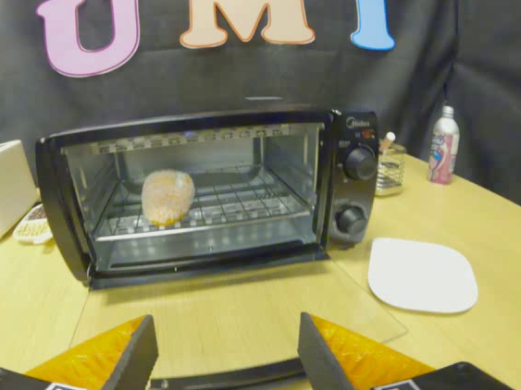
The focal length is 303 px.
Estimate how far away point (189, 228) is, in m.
0.324
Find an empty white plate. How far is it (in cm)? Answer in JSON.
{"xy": [423, 276], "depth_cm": 30.2}
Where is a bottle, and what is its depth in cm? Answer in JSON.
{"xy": [443, 145], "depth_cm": 53.3}
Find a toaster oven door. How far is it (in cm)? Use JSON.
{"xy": [237, 316], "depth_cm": 28.6}
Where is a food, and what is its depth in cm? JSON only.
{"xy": [169, 196], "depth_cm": 31.4}
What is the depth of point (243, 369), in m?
0.200
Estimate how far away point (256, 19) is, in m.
0.638
